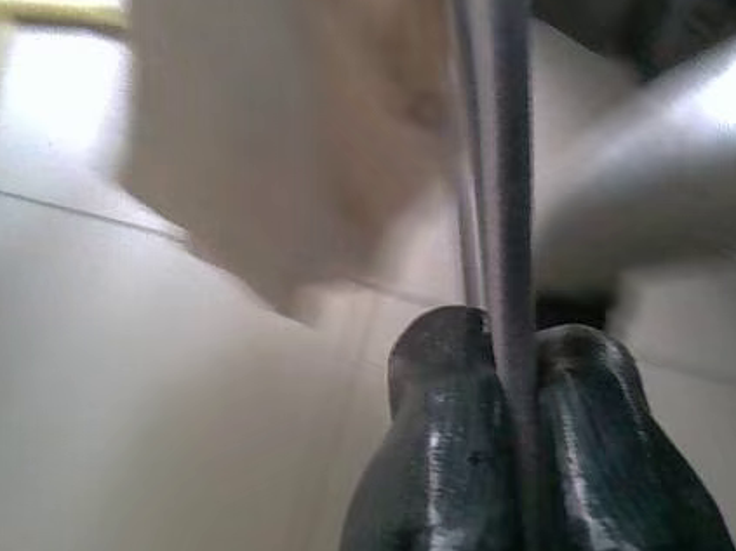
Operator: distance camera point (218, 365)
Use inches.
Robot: ~34.1 in
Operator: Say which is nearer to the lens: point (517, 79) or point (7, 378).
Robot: point (517, 79)
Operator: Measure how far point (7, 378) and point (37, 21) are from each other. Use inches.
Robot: ~18.3 in
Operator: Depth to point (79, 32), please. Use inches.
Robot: ~37.9 in
